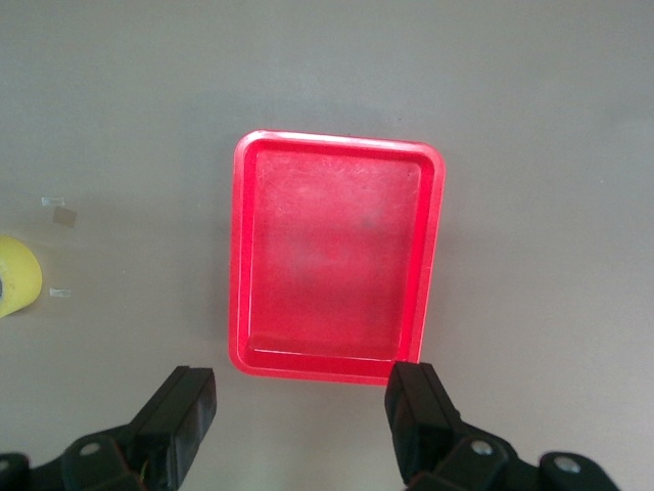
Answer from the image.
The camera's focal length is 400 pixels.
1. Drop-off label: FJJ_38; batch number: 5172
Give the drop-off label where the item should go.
FJJ_38
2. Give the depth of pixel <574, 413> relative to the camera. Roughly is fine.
590 mm.
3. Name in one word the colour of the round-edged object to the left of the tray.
Yellow
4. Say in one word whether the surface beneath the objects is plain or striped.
Plain
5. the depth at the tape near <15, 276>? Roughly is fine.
516 mm.
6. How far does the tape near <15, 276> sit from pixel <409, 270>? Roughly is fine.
524 mm.
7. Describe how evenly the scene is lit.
The lighting is soft and fairly even, with only faint shadows.
